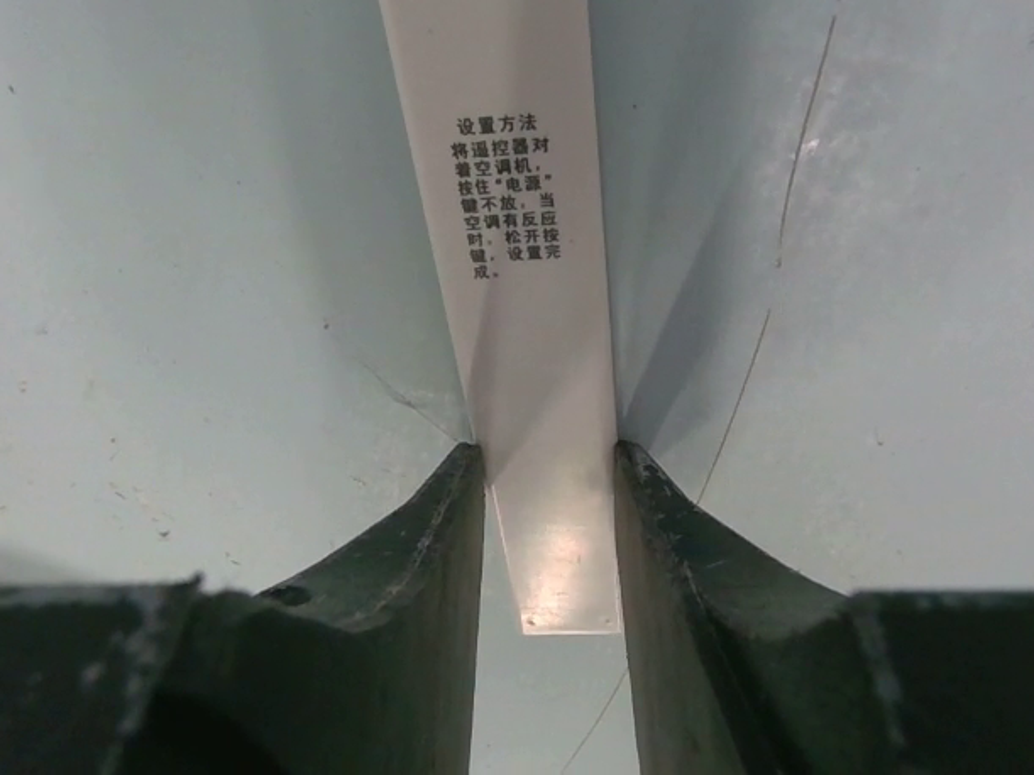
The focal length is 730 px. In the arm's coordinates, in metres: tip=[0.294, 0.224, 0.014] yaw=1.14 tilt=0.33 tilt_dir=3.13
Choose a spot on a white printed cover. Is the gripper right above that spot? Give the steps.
White printed cover: pixel (525, 302)
Where the gripper would land: (551, 455)
Gap right in the picture ≈ -0.004 m
Gap up in the picture ≈ 0.038 m
Picture right, in the arm's axes = (cos(yaw), sin(yaw)) = (cos(1.14), sin(1.14)) = (0.418, 0.909)
Picture up, in the arm's axes = (-sin(yaw), cos(yaw)) = (-0.909, 0.418)
Move = gap right × picture right + gap up × picture up = -0.004 × (0.418, 0.909) + 0.038 × (-0.909, 0.418) = (-0.036, 0.012) m
New position = tip + move = (0.294, 0.224) + (-0.036, 0.012) = (0.258, 0.236) m
Distance to move = √((-0.036)² + 0.012²) = 0.038 m
Lined up (within 0.02 m)? 0.038 ≥ 0.02, so no
